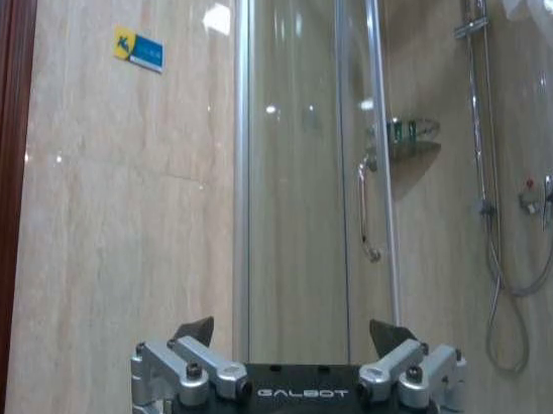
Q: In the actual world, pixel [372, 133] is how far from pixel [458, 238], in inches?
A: 32.1 inches
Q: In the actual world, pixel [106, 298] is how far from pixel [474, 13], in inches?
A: 57.3 inches
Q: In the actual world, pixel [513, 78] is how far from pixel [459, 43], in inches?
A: 9.2 inches
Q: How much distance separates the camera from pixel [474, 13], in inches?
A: 50.2 inches
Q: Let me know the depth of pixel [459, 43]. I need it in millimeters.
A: 1329 millimeters
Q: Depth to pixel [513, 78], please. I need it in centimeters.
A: 118.7 centimeters
